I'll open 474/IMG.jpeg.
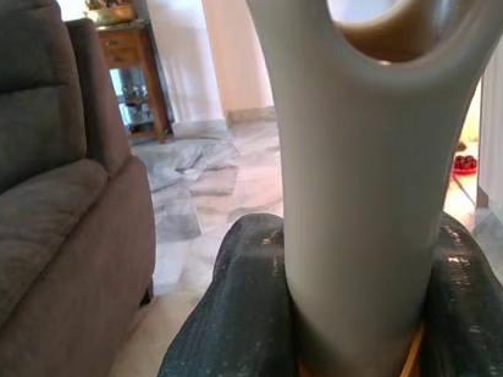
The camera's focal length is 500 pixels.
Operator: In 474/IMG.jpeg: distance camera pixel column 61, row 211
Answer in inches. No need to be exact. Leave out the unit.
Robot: 39
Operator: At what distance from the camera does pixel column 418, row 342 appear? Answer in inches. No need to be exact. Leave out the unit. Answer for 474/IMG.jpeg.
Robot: 3
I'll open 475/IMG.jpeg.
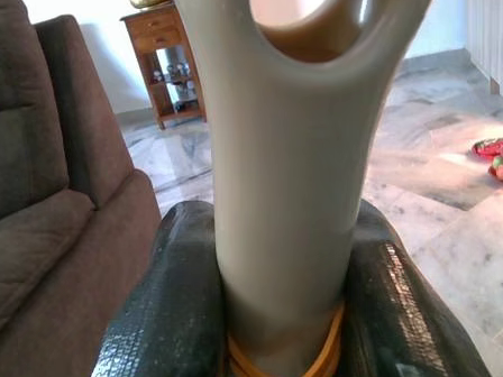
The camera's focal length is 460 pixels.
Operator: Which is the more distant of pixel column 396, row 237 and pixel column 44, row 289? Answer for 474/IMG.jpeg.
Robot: pixel column 44, row 289
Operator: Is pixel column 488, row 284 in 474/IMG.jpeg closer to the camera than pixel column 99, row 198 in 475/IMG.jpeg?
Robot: Yes
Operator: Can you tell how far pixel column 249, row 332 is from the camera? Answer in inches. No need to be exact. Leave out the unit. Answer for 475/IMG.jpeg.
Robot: 3
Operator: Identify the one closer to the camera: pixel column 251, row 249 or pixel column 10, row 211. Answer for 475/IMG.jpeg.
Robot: pixel column 251, row 249
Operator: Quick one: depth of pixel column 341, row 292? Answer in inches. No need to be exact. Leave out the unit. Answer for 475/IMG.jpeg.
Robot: 3
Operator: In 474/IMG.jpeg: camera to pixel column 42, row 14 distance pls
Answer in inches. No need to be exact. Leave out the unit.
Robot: 45
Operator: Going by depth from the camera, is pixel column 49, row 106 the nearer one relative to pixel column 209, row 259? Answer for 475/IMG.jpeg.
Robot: No
